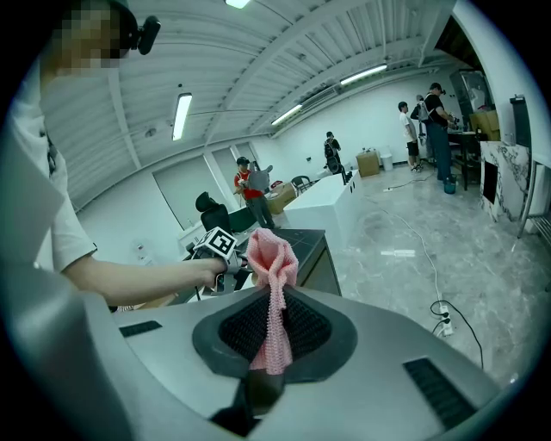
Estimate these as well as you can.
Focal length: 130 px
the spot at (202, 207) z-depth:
1.3 metres.
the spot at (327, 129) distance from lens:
3.8 metres.
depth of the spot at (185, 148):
2.7 metres.
